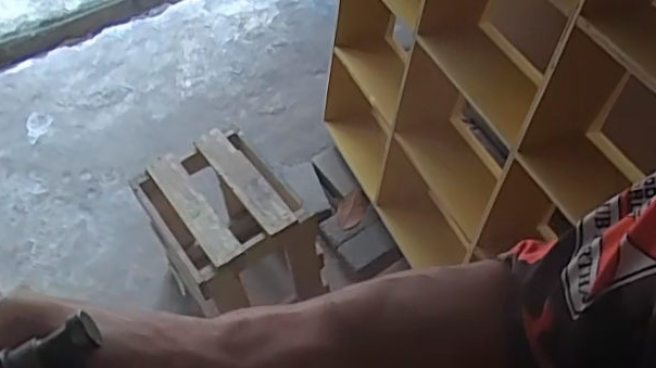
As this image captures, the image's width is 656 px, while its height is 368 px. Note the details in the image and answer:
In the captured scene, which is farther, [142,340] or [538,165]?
[538,165]

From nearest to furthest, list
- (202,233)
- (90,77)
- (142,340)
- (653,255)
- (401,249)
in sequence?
(142,340) < (653,255) < (202,233) < (401,249) < (90,77)

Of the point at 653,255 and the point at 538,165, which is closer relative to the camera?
the point at 653,255

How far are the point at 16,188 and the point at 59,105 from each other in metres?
0.322

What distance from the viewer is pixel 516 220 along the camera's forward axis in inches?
52.61

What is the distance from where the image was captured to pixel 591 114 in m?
1.163

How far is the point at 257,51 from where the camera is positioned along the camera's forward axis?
220.9 centimetres

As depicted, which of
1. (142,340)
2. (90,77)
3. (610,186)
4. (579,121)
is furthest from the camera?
(90,77)

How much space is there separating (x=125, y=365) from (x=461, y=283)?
0.738ft

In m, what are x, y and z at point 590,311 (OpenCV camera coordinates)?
(0.136, 0.066, 0.332)

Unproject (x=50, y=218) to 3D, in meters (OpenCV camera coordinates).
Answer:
(-0.880, 0.110, 1.999)

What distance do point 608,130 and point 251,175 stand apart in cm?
80.3

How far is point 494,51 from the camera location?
1496 mm

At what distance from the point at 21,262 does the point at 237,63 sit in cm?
94.5

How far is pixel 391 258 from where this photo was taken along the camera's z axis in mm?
1845

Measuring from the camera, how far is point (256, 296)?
1640 millimetres

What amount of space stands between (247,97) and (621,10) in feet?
4.602

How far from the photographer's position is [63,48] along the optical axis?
2409 millimetres

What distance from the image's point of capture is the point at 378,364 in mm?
325

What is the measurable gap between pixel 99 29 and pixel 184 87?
551 mm

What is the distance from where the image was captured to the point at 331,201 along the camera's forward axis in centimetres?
195.7

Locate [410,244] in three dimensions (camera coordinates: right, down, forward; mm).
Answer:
(240, 178, 1865)

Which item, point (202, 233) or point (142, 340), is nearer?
point (142, 340)
